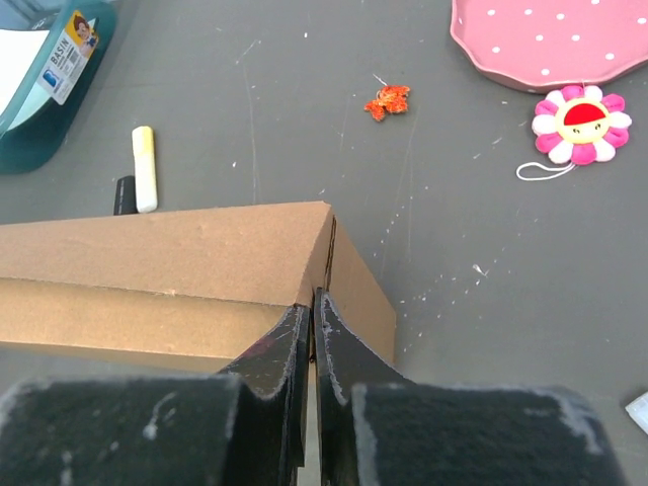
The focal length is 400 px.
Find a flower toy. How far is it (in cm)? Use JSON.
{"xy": [579, 126], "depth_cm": 31.6}
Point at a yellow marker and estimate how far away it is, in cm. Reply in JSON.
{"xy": [143, 136], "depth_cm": 47.1}
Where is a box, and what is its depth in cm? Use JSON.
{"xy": [178, 291], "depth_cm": 14.9}
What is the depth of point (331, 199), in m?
0.38
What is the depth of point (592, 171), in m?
0.32
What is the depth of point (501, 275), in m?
0.31
